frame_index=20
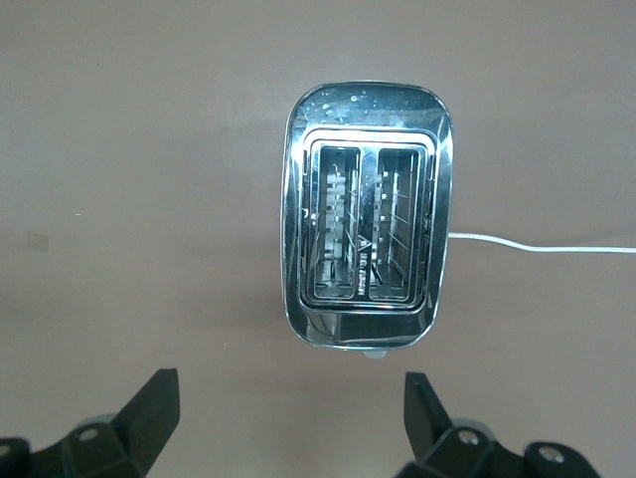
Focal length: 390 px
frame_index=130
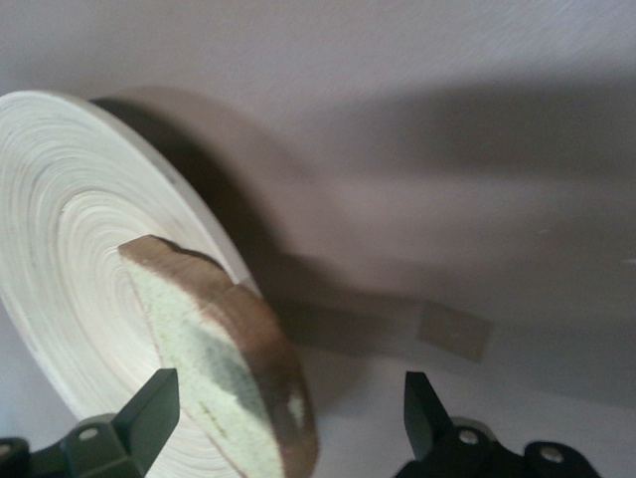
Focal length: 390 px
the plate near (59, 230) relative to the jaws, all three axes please 7.1 inches to the left, 2.1 inches up, 5.0 inches forward
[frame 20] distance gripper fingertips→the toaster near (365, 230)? approximately 8.2 inches
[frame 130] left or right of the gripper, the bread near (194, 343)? left
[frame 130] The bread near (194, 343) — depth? approximately 6.8 inches
